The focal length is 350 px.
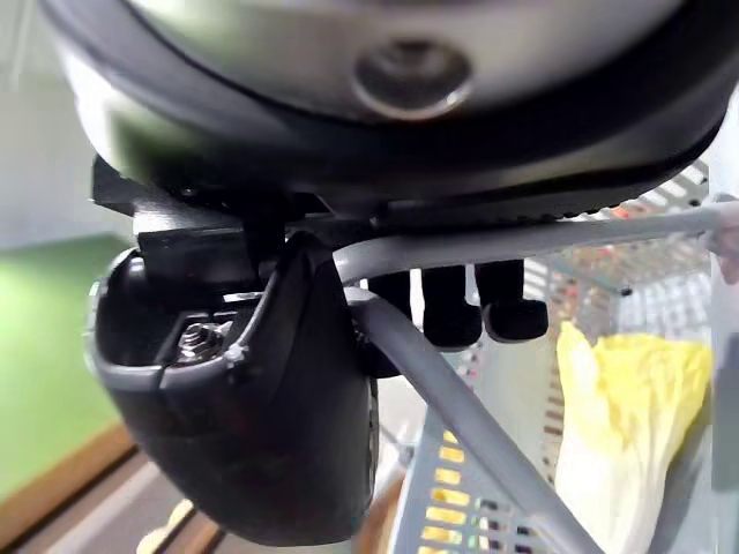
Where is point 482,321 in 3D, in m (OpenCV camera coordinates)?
(0.039, 0.014, 0.132)

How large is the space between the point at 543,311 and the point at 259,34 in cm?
12.5

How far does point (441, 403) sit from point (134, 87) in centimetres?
8.8

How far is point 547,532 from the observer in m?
0.098

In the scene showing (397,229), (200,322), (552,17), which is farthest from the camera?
(397,229)

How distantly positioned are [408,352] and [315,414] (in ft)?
0.101

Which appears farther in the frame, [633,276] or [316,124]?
[633,276]

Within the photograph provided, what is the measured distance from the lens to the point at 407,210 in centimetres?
6.7

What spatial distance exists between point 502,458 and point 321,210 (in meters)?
0.080

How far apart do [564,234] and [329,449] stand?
8.8 cm

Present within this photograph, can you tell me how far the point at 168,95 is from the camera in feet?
0.144

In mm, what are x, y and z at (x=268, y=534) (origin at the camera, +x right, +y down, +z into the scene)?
(-23, 52, 73)

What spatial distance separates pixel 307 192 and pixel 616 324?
0.401 meters

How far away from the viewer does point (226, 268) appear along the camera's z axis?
62 millimetres

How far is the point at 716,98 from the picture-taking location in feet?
0.171

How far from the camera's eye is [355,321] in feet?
0.297

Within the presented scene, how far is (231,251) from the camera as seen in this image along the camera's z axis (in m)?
0.061

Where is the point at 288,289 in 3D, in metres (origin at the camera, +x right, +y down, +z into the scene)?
(-0.016, 0.001, 0.060)

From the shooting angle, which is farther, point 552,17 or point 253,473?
point 253,473

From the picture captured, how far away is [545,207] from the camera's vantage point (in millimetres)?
69

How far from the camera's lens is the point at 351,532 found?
0.089m

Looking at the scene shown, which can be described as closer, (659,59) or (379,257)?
(659,59)

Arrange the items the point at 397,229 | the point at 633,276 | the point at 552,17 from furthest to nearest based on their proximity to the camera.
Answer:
the point at 633,276, the point at 397,229, the point at 552,17
